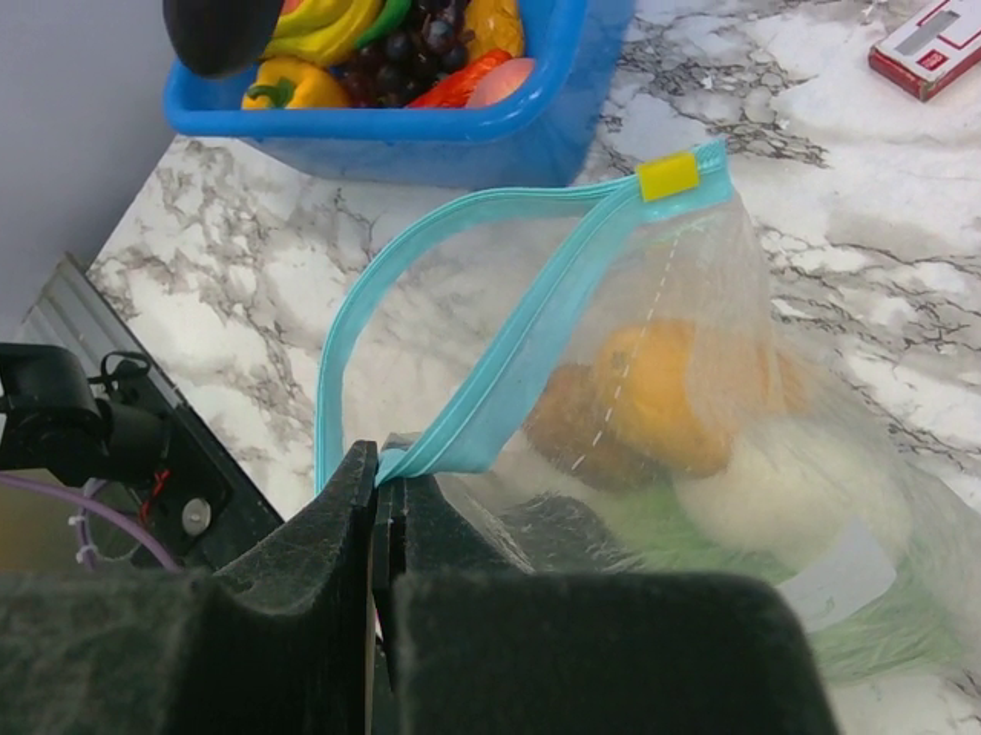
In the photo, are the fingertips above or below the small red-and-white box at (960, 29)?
below

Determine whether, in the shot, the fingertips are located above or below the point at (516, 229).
below

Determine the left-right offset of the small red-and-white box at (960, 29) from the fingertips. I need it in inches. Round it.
11 to the right

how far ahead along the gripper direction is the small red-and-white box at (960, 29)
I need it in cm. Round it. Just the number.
26

